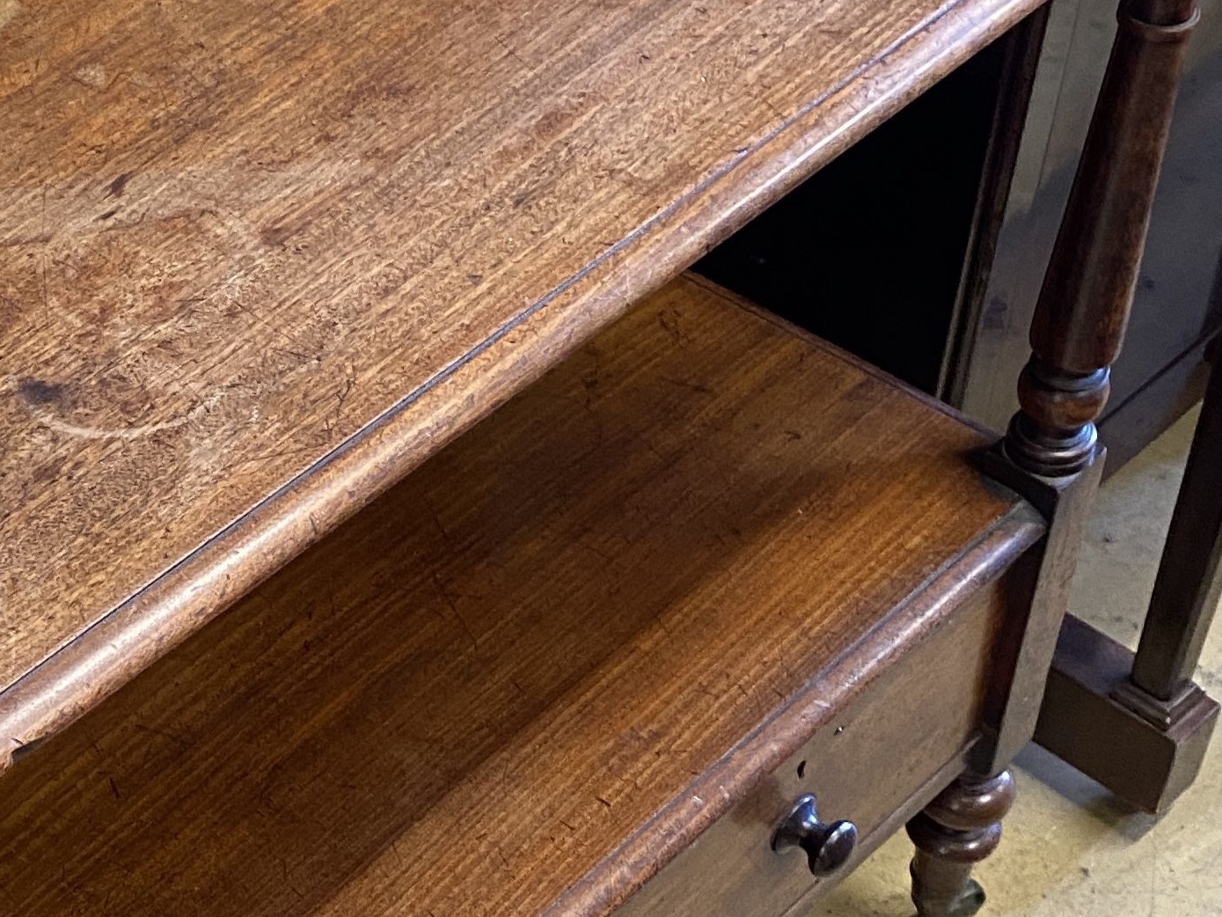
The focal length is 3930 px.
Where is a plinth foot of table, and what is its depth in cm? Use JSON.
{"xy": [1121, 720], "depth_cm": 228.2}
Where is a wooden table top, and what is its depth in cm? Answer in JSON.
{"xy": [65, 167], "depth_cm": 157.6}
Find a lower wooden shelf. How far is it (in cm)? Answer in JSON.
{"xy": [299, 914], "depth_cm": 181.4}
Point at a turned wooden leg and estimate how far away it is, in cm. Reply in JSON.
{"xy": [1084, 351], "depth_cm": 192.1}
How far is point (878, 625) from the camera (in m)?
1.915
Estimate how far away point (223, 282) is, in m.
1.525
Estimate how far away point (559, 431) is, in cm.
202.3
